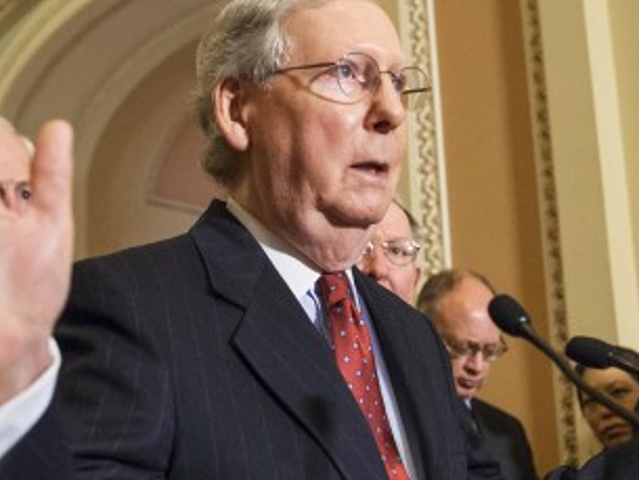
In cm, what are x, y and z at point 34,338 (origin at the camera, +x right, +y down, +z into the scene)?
(-22, 7, 94)

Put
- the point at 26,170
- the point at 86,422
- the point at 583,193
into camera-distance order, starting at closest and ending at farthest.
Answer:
1. the point at 86,422
2. the point at 26,170
3. the point at 583,193

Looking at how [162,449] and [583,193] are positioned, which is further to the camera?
[583,193]

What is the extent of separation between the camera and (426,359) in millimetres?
1679

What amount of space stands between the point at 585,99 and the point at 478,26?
647mm

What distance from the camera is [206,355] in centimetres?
136

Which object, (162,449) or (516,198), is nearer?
(162,449)

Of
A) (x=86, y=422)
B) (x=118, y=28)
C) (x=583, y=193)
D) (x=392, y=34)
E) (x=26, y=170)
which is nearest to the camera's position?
(x=86, y=422)

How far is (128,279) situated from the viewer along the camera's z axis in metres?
1.38

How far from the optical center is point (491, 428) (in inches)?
134

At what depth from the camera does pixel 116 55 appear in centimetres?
919

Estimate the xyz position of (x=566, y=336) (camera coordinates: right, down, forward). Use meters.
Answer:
(0.77, 0.31, 4.08)

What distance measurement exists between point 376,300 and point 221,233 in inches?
10.7

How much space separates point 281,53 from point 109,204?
25.8 feet

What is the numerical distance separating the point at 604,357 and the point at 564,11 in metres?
3.06

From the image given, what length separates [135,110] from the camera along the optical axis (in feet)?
31.2

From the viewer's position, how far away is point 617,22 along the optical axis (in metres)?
4.37

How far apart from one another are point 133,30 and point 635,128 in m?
5.43

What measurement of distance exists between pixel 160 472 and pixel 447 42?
373 cm

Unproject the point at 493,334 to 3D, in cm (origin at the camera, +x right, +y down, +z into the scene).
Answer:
(45, 25, 338)

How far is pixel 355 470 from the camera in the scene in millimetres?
1331

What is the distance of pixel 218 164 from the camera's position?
173cm

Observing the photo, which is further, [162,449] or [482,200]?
[482,200]
